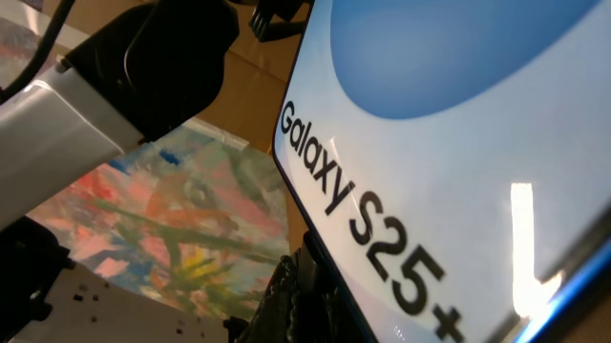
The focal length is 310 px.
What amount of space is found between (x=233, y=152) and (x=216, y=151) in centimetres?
4.8

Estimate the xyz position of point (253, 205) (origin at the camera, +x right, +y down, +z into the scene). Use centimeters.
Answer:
(-16.3, 11.7, 103.0)

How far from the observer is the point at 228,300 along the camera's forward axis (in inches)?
56.07

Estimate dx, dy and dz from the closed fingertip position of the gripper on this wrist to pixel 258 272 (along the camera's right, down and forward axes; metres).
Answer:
(-0.185, 0.392, 1.198)

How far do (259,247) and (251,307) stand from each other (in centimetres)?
48.5

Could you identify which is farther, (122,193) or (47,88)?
(122,193)

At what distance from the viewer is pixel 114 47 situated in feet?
0.447

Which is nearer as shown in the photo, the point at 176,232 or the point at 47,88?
the point at 47,88

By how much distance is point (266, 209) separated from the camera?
1049 millimetres

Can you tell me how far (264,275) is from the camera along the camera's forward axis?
51.70 inches

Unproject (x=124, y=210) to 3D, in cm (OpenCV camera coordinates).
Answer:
(-57.6, 13.0, 99.6)

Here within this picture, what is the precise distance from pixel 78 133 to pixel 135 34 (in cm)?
6.0

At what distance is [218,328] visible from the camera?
1.215 feet

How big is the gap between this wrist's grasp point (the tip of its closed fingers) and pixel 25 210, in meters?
0.189

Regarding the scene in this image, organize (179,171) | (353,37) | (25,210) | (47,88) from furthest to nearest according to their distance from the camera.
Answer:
(179,171)
(25,210)
(47,88)
(353,37)

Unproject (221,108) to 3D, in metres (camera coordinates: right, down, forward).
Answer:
(-0.206, -0.157, 0.781)

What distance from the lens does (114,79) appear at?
142mm

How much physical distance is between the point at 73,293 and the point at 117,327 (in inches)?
2.06

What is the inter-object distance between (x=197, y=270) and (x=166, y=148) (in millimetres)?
610

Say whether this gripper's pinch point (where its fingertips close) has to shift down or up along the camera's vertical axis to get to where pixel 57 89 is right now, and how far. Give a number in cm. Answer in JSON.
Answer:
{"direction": "up", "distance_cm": 7.2}

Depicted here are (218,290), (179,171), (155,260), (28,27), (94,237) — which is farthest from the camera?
(218,290)

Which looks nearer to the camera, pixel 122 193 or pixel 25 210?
pixel 25 210

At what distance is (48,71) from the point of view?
5.53 inches

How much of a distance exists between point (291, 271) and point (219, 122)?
2.525ft

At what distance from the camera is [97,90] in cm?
14.4

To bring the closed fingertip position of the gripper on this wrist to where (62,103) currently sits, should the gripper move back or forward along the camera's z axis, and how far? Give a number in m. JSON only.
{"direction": "forward", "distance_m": 0.050}

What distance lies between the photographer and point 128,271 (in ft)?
3.994
